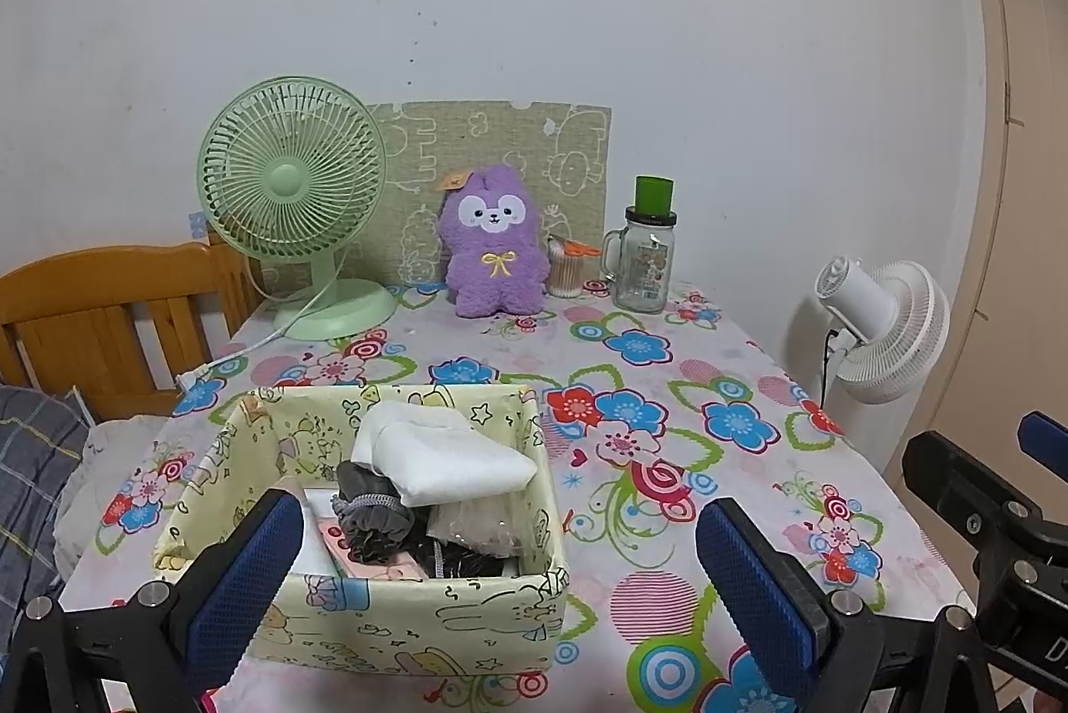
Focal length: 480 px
1. Suppose the picture is spun 180°: on which side of the purple plush toy does the green fan land, right or left?
[A] right
[B] left
[A] right
2. Dragging a cursor across the photo from the right edge to the left edge, which would it pass first, the purple plush toy or the green fan?
[A] the purple plush toy
[B] the green fan
[A] the purple plush toy
